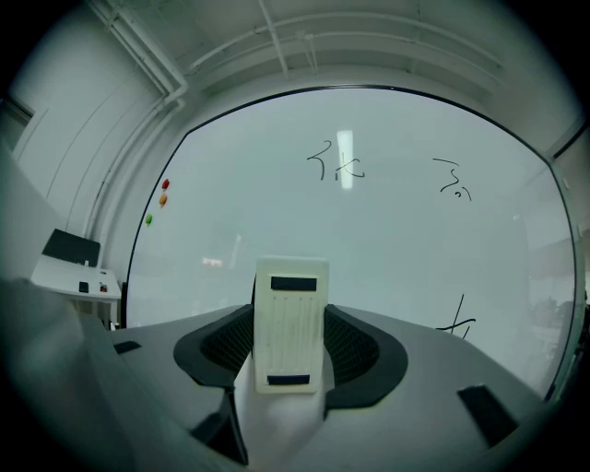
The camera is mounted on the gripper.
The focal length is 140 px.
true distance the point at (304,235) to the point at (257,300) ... 2.6 in
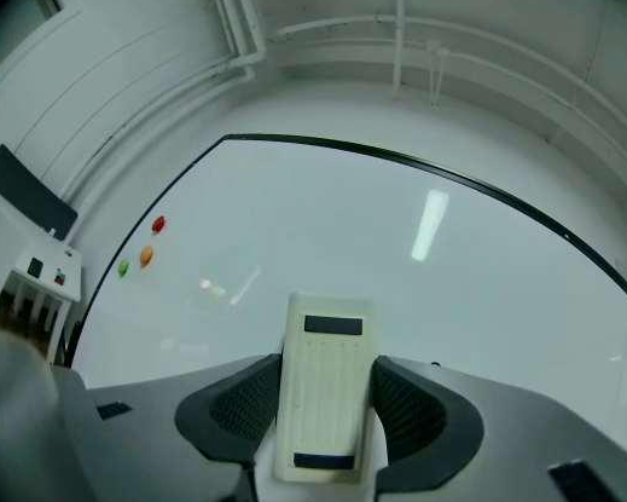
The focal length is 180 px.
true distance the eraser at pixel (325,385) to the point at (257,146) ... 13.0 in
